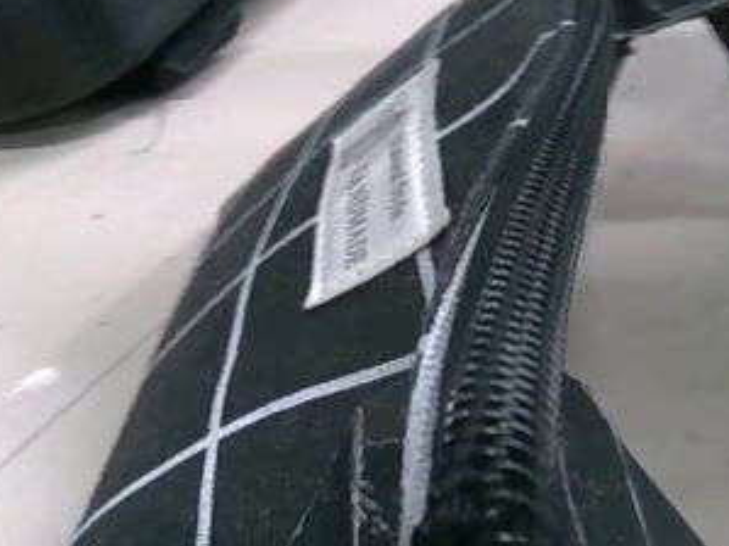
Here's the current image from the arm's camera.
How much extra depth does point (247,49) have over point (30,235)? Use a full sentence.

Compared with point (30,235), point (247,49) is farther from the lens by 10.4 cm.

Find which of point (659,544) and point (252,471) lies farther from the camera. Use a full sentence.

Ranking point (659,544) and point (252,471) by depth, the farther comes out as point (252,471).

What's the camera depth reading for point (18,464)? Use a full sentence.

The camera's distance to point (18,464) comes out to 20.2 cm.

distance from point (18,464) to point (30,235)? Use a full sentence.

The distance separating point (18,464) and point (30,235) is roughly 12.6 cm.

